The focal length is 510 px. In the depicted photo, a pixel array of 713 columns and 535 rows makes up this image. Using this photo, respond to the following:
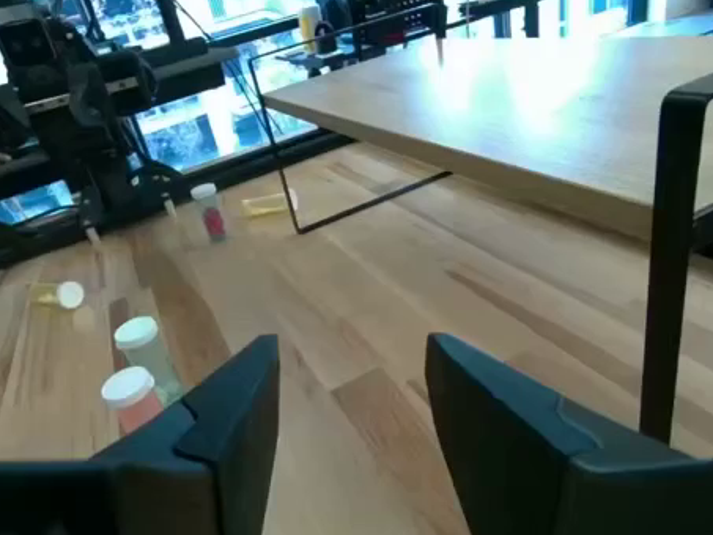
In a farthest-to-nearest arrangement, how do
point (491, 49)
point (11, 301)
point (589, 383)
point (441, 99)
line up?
point (11, 301) → point (491, 49) → point (441, 99) → point (589, 383)

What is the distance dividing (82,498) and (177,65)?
1.15 meters

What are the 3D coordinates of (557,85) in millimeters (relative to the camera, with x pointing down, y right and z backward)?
(-102, 112, -294)

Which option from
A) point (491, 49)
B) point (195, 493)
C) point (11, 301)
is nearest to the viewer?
point (195, 493)

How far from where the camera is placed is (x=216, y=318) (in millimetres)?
423

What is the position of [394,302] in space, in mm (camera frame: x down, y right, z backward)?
(27, 28, -396)

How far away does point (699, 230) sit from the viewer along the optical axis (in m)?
0.16

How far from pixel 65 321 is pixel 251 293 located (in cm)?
19.0

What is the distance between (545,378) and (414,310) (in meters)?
0.11

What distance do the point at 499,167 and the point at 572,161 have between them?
0.03 meters

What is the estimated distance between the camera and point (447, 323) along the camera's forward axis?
36.4 cm

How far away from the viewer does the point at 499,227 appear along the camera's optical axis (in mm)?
471

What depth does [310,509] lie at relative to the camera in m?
0.25

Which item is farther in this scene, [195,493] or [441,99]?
[441,99]

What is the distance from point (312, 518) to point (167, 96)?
3.152 feet

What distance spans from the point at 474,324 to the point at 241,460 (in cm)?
30.4

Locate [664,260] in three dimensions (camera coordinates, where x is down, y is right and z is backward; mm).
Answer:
(-2, 92, -161)

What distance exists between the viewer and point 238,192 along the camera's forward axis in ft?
2.27

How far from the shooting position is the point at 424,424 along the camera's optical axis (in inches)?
11.39

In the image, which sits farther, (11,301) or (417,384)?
(11,301)

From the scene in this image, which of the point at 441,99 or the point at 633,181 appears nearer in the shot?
the point at 633,181

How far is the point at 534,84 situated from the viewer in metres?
0.31

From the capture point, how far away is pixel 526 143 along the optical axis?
0.725 ft
